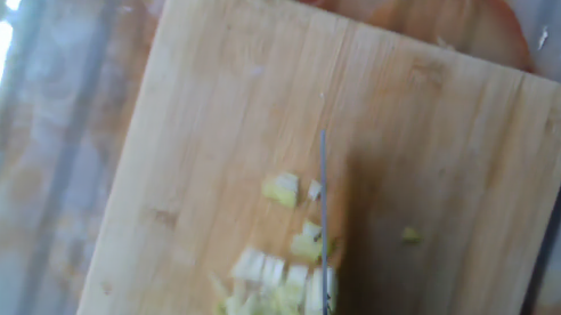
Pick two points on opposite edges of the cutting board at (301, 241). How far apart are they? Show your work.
Physical span ≈ 23.4 cm
Opposite edges: (113, 188), (520, 304)
Span in the image = √((520 − 113)² + (304 − 188)²) = 423 px
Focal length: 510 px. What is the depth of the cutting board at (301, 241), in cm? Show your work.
Depth = focal length × physical span ÷ span in the image = 510 × 23.4 ÷ 423 = 28.2 cm
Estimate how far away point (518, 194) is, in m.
0.286
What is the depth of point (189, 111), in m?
0.279
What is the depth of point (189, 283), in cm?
28.5
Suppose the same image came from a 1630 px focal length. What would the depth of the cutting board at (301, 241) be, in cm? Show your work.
Depth = focal length × physical span ÷ span in the image = 1630 × 23.4 ÷ 423 = 90.2 cm
